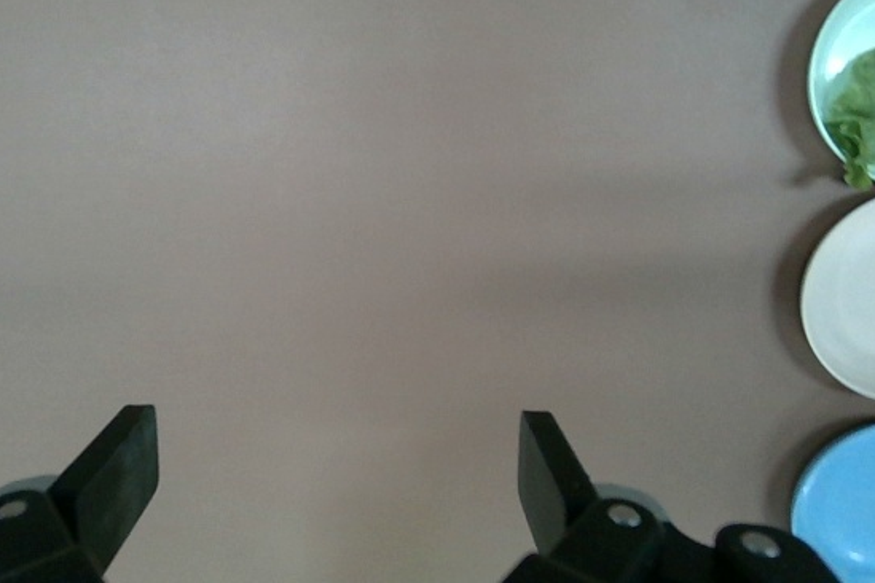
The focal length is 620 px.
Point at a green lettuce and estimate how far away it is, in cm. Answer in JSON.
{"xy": [853, 125], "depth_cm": 53.2}
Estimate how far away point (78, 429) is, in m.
0.622
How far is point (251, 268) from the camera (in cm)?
59.3
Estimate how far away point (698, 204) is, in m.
0.567
